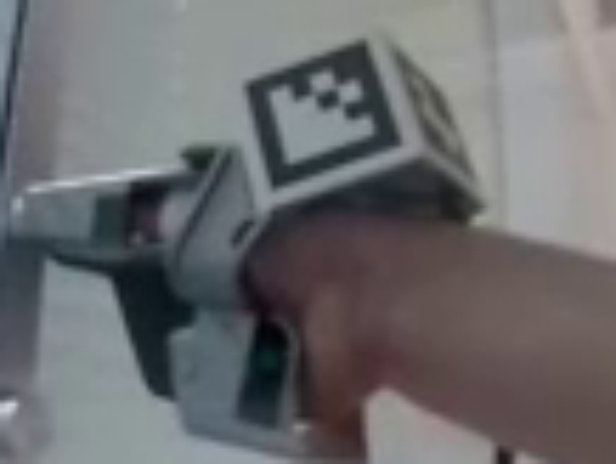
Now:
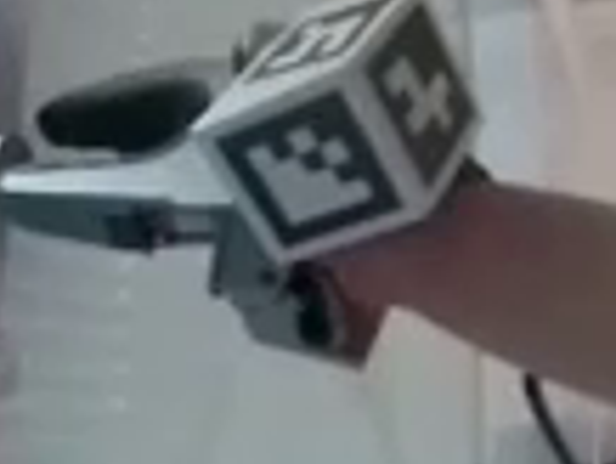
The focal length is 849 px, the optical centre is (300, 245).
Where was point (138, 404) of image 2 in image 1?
[166, 425]
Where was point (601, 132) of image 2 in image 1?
out of view
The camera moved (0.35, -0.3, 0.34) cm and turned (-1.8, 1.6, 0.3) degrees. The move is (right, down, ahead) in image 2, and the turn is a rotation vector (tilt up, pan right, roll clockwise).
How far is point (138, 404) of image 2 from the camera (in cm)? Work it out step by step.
Same point in image 1: (166, 425)
Lens distortion: small
Without the rotation = (166, 425) rotated by (1.8, -1.6, -0.3) degrees = (143, 399)
Parallax in x = 143 - 138 = 5 px, too small to triangulate
Depth by eye ≈ 51.3 cm
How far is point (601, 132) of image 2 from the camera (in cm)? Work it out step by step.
Same point in image 1: out of view, so can't triangulate
Depth by eye ≈ 359.1 cm
